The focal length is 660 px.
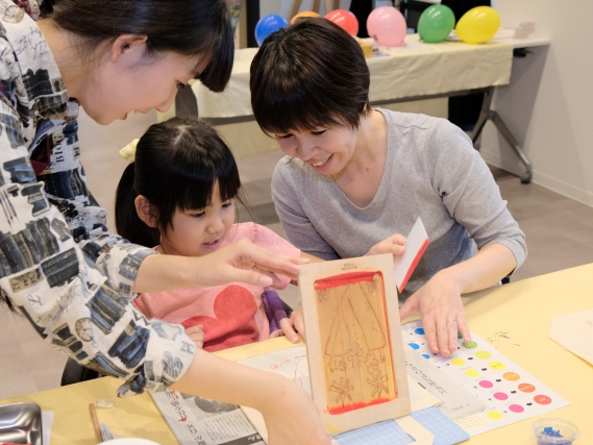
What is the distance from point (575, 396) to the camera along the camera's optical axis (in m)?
1.13

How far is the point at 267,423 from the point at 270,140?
2636mm

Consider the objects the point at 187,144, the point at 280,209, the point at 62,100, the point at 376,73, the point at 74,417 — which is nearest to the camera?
the point at 62,100

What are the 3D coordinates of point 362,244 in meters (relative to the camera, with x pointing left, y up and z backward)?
(-0.16, -0.05, -1.64)

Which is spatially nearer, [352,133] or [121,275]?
[121,275]

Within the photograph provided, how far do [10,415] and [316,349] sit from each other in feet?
1.63

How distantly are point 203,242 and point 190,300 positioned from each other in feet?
0.44

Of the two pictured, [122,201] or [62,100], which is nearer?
[62,100]

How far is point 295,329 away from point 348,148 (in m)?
0.42

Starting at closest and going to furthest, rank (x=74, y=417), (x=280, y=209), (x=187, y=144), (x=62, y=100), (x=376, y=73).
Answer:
1. (x=62, y=100)
2. (x=74, y=417)
3. (x=187, y=144)
4. (x=280, y=209)
5. (x=376, y=73)

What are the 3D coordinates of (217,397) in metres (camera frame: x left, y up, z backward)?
(0.11, -0.24, -0.89)

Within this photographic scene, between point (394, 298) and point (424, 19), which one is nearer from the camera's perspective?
point (394, 298)

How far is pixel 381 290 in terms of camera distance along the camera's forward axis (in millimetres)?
1101

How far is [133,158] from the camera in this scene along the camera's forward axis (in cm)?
160

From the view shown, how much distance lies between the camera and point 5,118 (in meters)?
0.77

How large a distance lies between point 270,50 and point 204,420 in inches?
29.7

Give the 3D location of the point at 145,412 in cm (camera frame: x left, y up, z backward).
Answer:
(25, -32, -110)

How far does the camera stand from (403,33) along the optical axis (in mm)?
3751

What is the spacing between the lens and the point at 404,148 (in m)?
1.56

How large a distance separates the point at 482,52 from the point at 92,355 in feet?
11.2

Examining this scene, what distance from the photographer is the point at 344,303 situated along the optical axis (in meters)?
1.08

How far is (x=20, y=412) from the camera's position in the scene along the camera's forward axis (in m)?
1.05

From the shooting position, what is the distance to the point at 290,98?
4.44ft
